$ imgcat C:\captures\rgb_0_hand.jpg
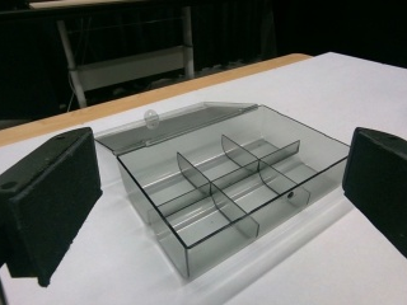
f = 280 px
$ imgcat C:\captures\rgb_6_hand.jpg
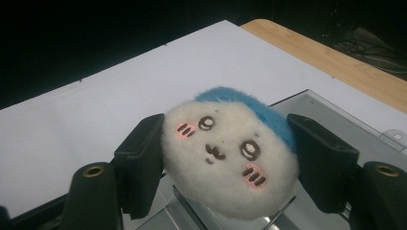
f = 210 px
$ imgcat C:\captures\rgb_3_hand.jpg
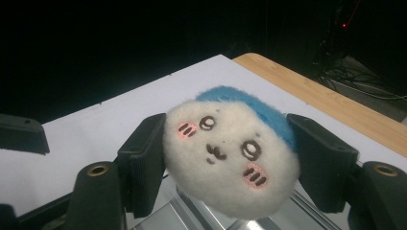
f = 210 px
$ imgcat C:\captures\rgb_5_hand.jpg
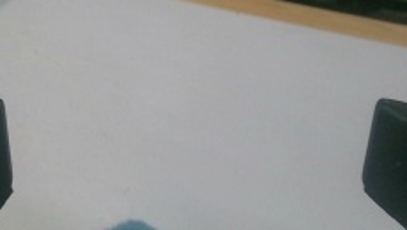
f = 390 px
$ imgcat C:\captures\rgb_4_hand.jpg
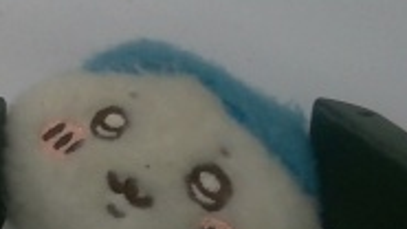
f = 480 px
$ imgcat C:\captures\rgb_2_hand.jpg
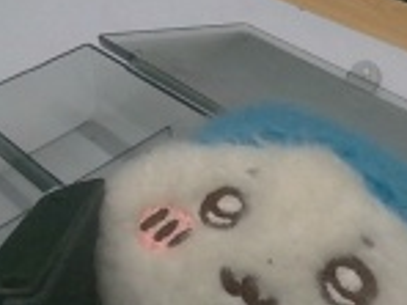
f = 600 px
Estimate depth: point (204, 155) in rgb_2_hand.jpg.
84 mm or so.
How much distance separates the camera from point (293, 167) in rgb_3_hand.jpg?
Maybe 75 mm.
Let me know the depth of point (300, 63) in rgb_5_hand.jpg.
Estimated at 343 mm.
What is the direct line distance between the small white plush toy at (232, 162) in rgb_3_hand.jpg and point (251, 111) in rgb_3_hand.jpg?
Roughly 21 mm in a straight line.
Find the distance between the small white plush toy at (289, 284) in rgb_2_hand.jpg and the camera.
Looks like 71 mm.
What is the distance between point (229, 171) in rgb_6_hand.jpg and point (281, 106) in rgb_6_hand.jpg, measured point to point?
They're about 183 mm apart.
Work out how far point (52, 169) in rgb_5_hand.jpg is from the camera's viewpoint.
Maybe 216 mm.
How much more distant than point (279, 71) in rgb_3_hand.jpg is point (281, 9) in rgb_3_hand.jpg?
Estimated 783 mm.
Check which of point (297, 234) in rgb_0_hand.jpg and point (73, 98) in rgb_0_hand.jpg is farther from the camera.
Point (73, 98) in rgb_0_hand.jpg is further.
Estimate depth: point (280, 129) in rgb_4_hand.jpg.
90 mm, roughly.
